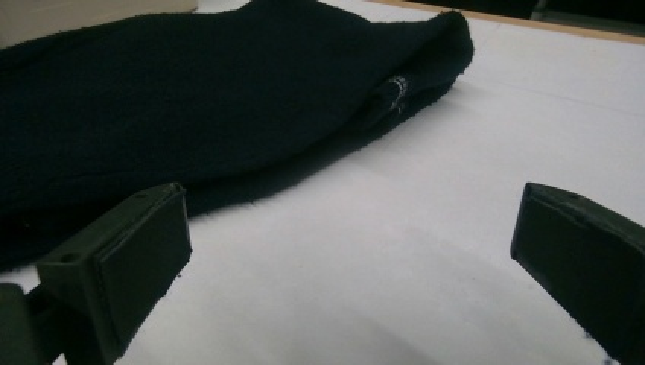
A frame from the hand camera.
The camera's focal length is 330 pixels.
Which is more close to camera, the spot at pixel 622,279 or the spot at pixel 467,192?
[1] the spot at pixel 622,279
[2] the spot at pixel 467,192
1
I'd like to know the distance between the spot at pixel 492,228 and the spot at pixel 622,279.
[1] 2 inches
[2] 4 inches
2
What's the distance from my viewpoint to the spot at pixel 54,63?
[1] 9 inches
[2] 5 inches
1
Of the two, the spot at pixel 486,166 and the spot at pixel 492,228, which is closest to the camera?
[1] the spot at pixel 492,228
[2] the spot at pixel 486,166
1
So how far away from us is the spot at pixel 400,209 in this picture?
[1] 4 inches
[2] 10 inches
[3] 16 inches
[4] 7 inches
4
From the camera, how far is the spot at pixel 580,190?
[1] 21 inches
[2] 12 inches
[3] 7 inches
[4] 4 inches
3
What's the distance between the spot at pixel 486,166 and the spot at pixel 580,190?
2 inches
